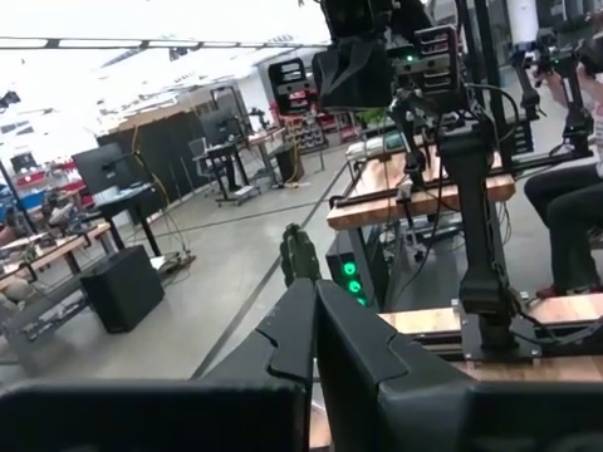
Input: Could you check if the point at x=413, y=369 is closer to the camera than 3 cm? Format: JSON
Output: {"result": false}
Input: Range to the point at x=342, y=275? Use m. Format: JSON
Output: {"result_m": 2.369}
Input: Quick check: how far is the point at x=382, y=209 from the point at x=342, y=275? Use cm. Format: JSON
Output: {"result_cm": 67.3}
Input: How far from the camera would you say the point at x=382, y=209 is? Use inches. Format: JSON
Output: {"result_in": 71.5}
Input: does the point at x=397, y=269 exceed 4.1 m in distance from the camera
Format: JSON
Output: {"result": false}
